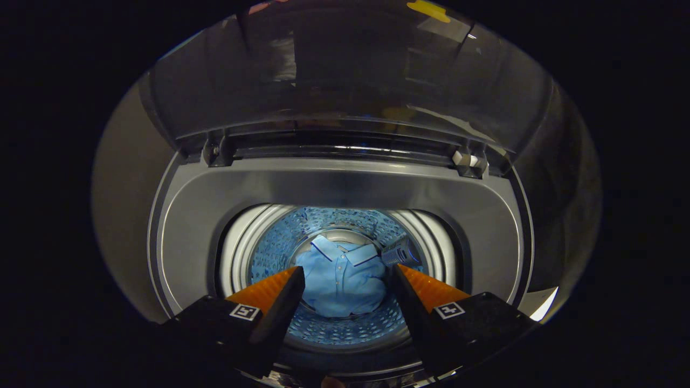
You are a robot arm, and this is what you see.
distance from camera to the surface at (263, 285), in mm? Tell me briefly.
Somewhere near 108 mm.
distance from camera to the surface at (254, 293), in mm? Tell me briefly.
Somewhere near 93 mm.
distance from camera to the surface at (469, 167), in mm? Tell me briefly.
Somewhere near 129 mm.
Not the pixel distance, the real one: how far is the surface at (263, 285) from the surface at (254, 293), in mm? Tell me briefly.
Roughly 15 mm in a straight line.
